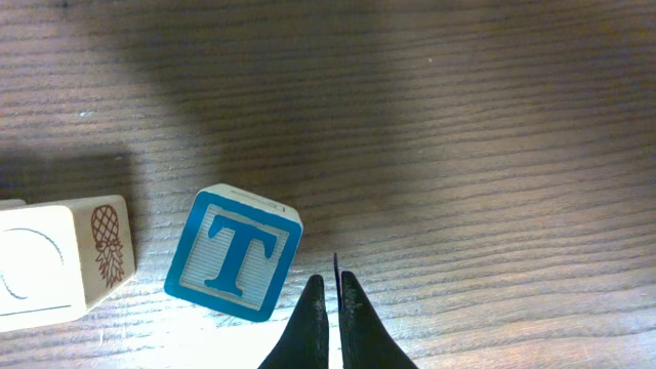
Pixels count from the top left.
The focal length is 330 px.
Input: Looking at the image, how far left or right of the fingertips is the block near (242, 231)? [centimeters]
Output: 2.2 left
